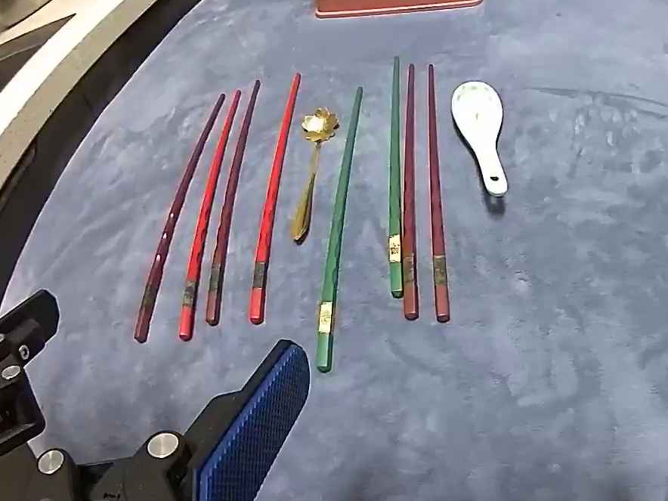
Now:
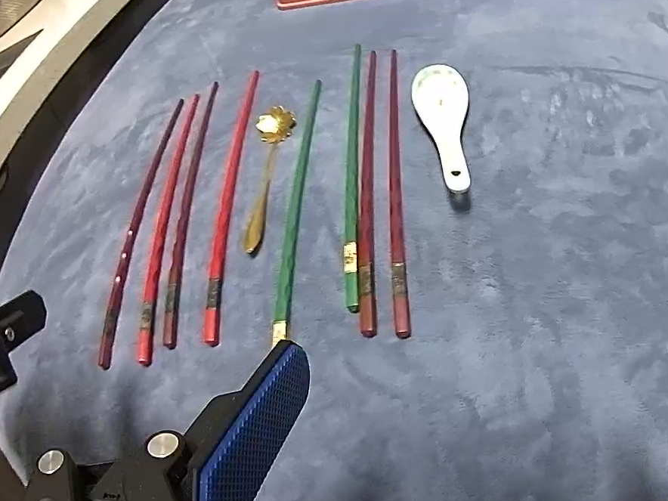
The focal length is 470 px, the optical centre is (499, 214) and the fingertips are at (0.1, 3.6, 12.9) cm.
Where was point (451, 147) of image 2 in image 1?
[489, 156]
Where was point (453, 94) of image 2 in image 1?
[488, 109]
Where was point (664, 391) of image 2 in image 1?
out of view
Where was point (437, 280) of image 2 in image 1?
[474, 273]
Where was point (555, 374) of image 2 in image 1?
[578, 358]
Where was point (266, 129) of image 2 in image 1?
[311, 128]
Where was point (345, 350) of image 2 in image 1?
[389, 331]
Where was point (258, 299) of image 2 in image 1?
[305, 282]
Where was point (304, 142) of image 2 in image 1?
[347, 143]
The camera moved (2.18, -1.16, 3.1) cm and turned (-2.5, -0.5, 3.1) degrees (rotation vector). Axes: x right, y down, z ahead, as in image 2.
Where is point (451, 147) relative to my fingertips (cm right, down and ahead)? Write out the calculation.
Same point in image 1: (489, 156)
Lens distortion: small
Without the rotation = (489, 156) rotated by (2.5, 0.5, -3.1) degrees = (489, 136)
Shift in x = 489 - 451 = 38 px
Pixels from centre = 489 - 499 = -10 px
Depth = (focal length · move right - pixels from centre · move ahead) / shift = (470 · 2.18 - (-10) · 3.1) / 38 = (1024.6 - (-31)) / 38 = 1055.6 / 38 = 27.8 cm
Right of the camera = (x - centre x) · depth / focal length = (451 - 499) · 27.8 / 470 = -2.8 cm
Down from the camera = (y - centre y) · depth / focal length = (147 - 214) · 27.8 / 470 = -4.0 cm
From the fingertips = (right, down, depth) - fingertips = (-2.8, -4.0, 27.8) - (0.1, 3.6, 12.9) = (-2.9, -7.6, 14.9) cm
Would closing now pinch that exact spot? no
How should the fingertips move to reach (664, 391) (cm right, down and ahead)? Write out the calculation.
Same point in image 1: out of view, so can't triangulate
Estimated depth ≈ 20.3 cm
Right of the camera ≈ 7.9 cm
Down from the camera ≈ 8.4 cm
From the fingertips = (right, down, depth) - fingertips = (7.9, 8.4, 20.3) - (0.1, 3.6, 12.9) = (7.8, 4.8, 7.4) cm
Would closing now pinch that exact spot? no
